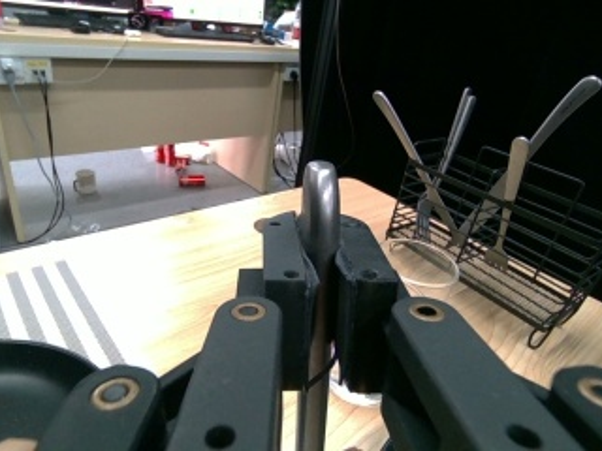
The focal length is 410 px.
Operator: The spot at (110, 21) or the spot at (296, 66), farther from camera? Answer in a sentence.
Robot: For the spot at (110, 21) versus the spot at (296, 66), the deeper object is the spot at (296, 66).
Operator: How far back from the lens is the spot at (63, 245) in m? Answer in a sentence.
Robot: In this image, the depth of the spot at (63, 245) is roughly 0.45 meters.
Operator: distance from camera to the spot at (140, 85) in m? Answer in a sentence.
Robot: The spot at (140, 85) has a depth from the camera of 1.52 meters.
